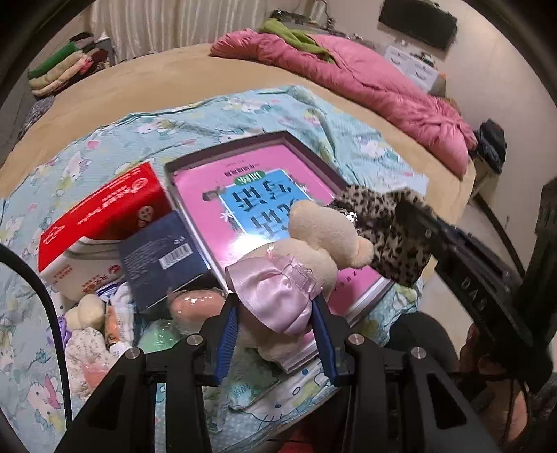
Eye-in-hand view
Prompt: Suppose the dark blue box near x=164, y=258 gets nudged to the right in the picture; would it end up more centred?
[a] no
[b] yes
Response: [b] yes

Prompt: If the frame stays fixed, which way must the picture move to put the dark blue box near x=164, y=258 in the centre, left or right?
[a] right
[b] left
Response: [a] right

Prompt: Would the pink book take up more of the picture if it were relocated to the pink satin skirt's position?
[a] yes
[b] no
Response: [a] yes

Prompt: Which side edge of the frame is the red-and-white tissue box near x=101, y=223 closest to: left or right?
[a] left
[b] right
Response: [a] left

